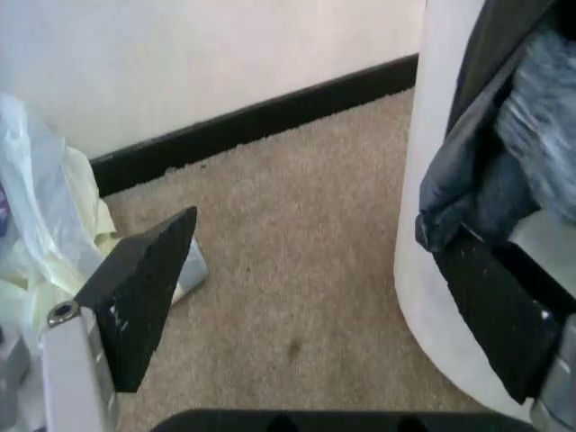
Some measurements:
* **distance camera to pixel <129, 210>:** 44 centimeters
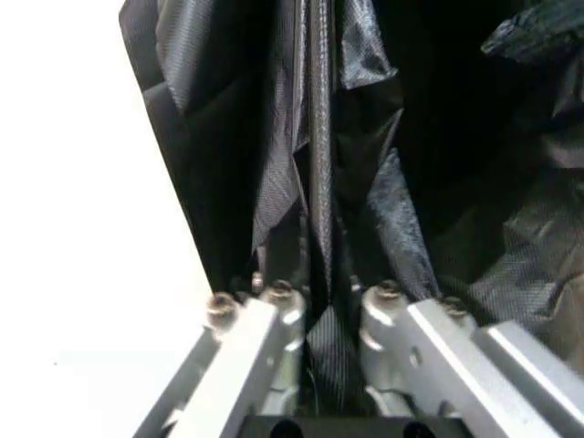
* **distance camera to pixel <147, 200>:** 22 centimeters
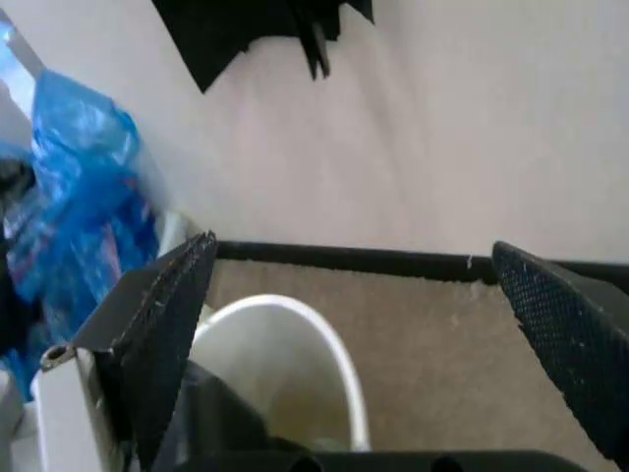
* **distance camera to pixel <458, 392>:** 50 centimeters
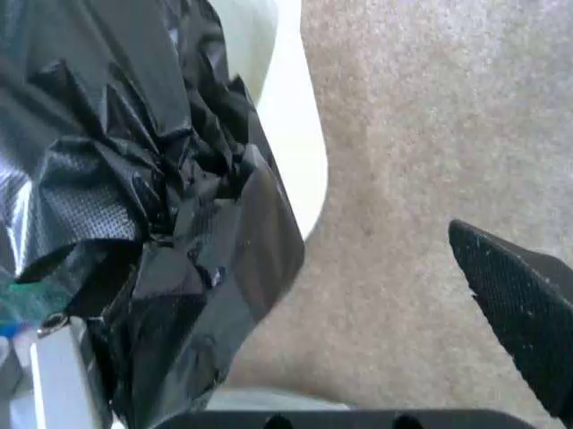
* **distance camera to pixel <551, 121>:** 35 centimeters
